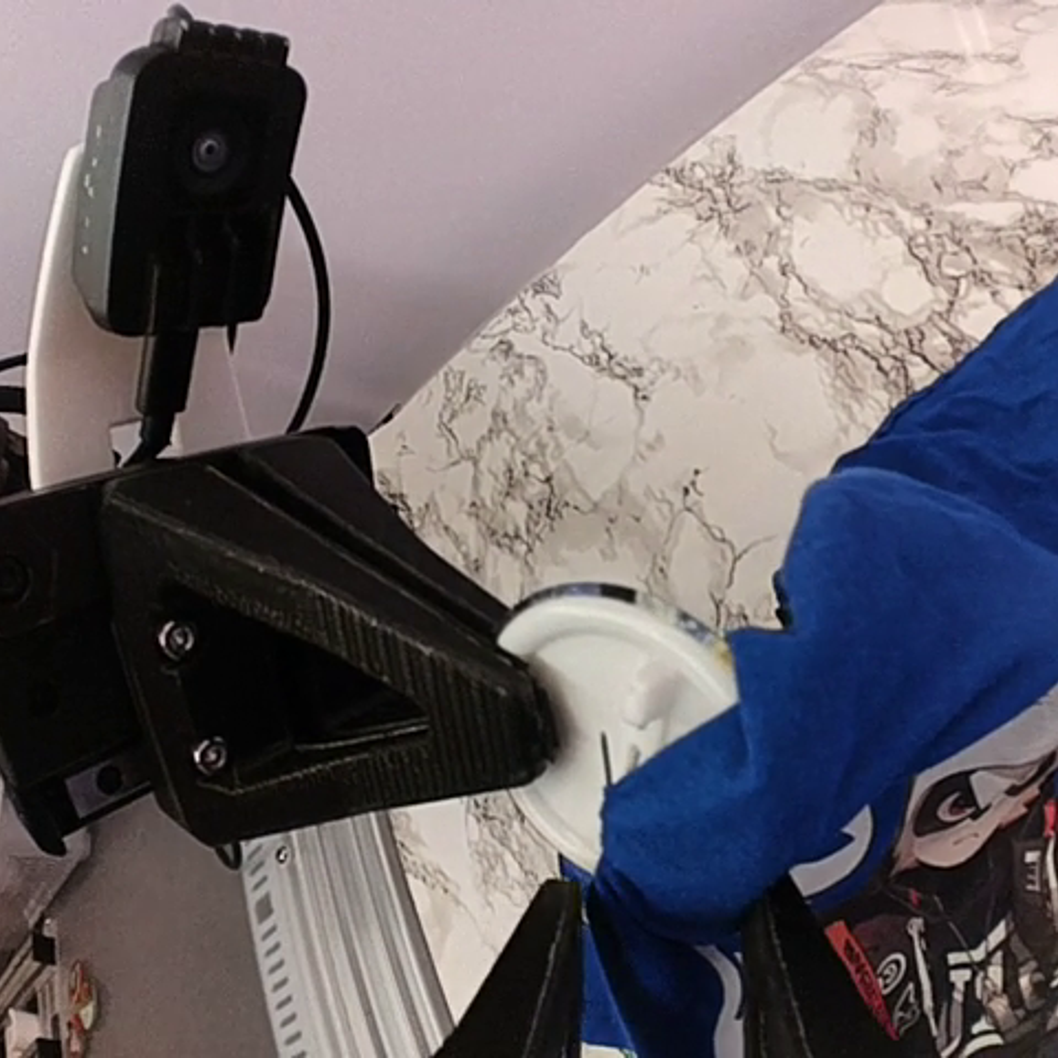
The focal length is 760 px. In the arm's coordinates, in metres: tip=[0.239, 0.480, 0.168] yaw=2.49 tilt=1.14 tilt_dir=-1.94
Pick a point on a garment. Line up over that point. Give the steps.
Garment: pixel (882, 662)
Going straight down, the gripper lands at: (651, 909)
Error right in the picture ~ 0.038 m
Error up in the picture ~ 0.025 m
Picture right, in the arm's axes = (cos(yaw), sin(yaw)) = (cos(2.49), sin(2.49)) = (-0.795, 0.606)
Picture up, in the arm's axes = (-sin(yaw), cos(yaw)) = (-0.606, -0.795)
Move = error right * picture right + error up * picture up = 0.038 * (-0.795, 0.606) + 0.025 * (-0.606, -0.795) = (-0.045, 0.003) m
Goal = tip + move = (0.239, 0.480) + (-0.045, 0.003) = (0.194, 0.483) m
Distance to move = sqrt((-0.045)**2 + 0.003**2) = 0.045 m
Lined up to begin with (within 0.02 m)? 0.045 >= 0.02, so no
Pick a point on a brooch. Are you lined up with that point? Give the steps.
Brooch: pixel (600, 710)
Going straight down, the gripper lands at: (651, 909)
Error right in the picture ~ 0.006 m, ignoring height (the point only appears left of the landing spot because of the viewpoint)
Error up in the picture ~ 0.022 m
Picture right, in the arm's axes = (cos(yaw), sin(yaw)) = (cos(2.49), sin(2.49)) = (-0.795, 0.606)
Picture up, in the arm's axes = (-sin(yaw), cos(yaw)) = (-0.606, -0.795)
Move = error right * picture right + error up * picture up = 0.006 * (-0.795, 0.606) + 0.022 * (-0.606, -0.795) = (-0.018, -0.014) m
Goal = tip + move = (0.239, 0.480) + (-0.018, -0.014) = (0.221, 0.466) m
Distance to move = sqrt((-0.018)**2 + (-0.014)**2) = 0.023 m
Lined up (within 0.02 m)? 0.023 >= 0.02, so no
